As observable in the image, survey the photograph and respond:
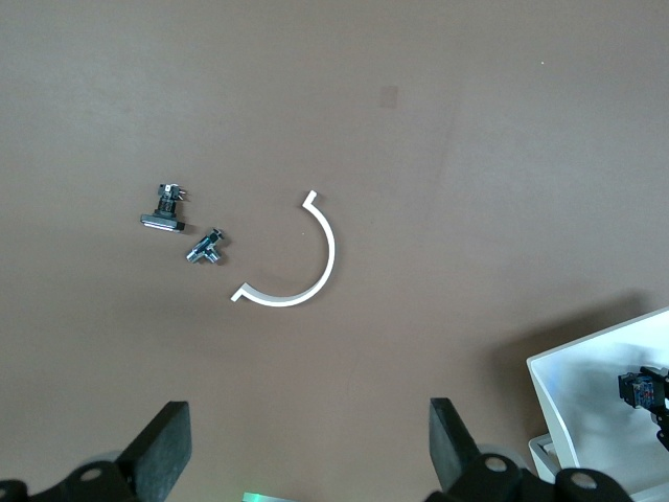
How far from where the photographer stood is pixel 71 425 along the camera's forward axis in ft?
2.070

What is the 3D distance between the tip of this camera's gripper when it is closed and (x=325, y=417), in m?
0.501

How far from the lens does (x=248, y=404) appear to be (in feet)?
2.050

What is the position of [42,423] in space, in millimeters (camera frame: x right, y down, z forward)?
(-464, 263, 630)

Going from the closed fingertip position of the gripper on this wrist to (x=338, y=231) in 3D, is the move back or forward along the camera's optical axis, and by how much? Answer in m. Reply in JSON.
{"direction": "forward", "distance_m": 0.421}

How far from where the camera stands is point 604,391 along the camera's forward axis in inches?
21.55

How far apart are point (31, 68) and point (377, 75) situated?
47.4 centimetres

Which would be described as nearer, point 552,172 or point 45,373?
point 552,172

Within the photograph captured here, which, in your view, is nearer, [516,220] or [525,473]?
[525,473]

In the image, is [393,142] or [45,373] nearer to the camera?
[393,142]

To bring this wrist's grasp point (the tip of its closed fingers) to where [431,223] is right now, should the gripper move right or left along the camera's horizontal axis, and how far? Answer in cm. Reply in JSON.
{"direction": "right", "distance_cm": 14.5}

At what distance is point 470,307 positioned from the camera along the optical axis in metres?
0.602

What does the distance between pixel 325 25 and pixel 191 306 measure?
440 millimetres

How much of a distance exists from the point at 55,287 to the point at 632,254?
0.854m

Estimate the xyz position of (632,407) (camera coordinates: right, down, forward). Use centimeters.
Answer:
(37.2, 19.1, 50.6)

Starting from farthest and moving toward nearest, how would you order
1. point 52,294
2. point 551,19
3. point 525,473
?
point 52,294 > point 551,19 > point 525,473

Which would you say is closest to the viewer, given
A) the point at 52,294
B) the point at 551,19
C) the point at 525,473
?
the point at 525,473

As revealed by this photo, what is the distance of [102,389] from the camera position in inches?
24.49

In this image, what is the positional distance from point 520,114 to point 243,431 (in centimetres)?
62.4

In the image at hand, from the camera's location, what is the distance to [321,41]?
546 mm

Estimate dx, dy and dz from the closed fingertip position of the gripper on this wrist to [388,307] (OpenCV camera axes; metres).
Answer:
(0.085, 0.016, 0.438)

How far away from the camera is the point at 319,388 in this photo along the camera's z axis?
2.037ft

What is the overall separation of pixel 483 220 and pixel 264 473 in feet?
1.701

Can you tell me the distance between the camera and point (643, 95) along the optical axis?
0.556 metres

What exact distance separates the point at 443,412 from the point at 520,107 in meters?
0.542

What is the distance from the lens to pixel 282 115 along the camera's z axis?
56.1cm

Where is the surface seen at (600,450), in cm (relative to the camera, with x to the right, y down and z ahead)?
(36.2, 26.8, 55.3)
